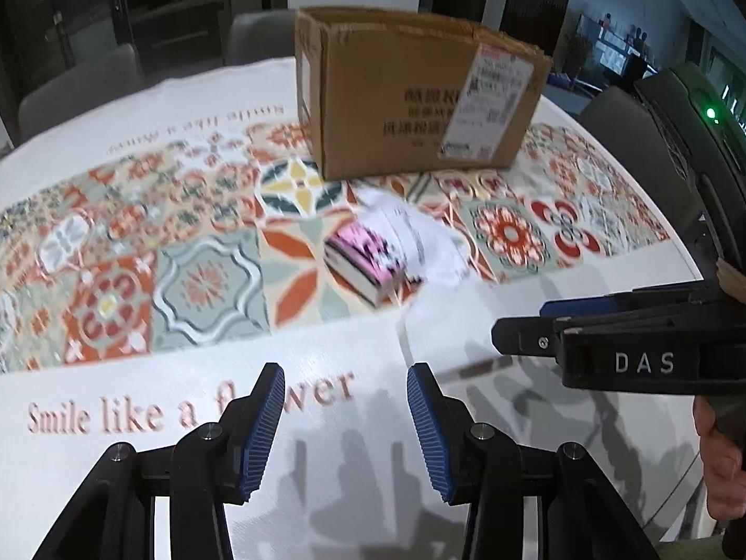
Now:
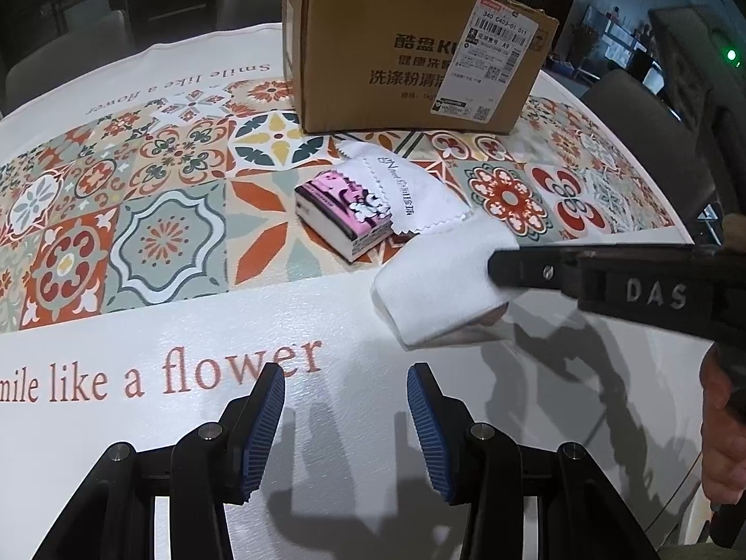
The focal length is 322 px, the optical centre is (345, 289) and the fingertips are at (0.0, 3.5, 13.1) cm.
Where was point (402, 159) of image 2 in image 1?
[414, 207]
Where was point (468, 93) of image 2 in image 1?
[471, 136]
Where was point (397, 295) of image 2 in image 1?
[417, 335]
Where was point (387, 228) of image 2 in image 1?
[403, 273]
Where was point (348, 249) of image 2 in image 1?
[372, 293]
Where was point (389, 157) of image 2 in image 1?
[403, 208]
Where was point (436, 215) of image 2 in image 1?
[445, 264]
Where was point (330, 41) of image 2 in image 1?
[347, 99]
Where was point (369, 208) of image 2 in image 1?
[389, 257]
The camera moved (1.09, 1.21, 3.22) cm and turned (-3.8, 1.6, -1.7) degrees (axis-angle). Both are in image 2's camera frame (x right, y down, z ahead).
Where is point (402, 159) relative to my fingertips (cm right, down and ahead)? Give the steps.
Same point in image 1: (414, 207)
Lens distortion: too large to triangulate
Estimated depth ≈ 21.2 cm
Right of the camera ≈ 4.0 cm
Down from the camera ≈ -9.2 cm
Offset = (right, down, depth) - fingertips = (4.0, -9.2, 21.2) - (0.0, 3.5, 13.1) = (4.0, -12.7, 8.1) cm
Between the fingers? no
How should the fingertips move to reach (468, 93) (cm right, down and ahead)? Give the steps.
Same point in image 1: (471, 136)
Lens distortion: too large to triangulate
Estimated depth ≈ 24.3 cm
Right of the camera ≈ 11.4 cm
Down from the camera ≈ -18.1 cm
Offset = (right, down, depth) - fingertips = (11.4, -18.1, 24.3) - (0.0, 3.5, 13.1) = (11.4, -21.6, 11.2) cm
Between the fingers? no
